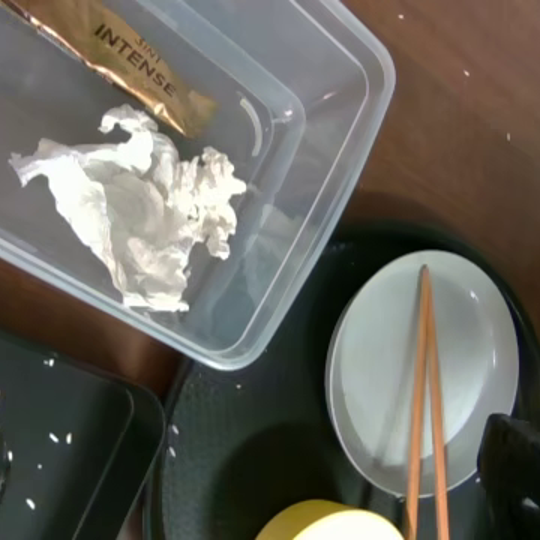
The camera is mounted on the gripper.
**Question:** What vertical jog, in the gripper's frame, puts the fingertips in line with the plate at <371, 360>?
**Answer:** 5.9 inches down

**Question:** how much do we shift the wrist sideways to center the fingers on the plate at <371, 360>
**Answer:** 3.7 inches right

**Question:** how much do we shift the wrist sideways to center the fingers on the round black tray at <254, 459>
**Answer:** 0.2 inches right

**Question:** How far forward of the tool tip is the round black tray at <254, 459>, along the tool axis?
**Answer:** about 6.7 inches

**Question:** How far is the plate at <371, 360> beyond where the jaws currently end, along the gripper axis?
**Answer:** about 9.1 inches

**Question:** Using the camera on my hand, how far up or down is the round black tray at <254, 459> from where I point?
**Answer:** 7.4 inches down

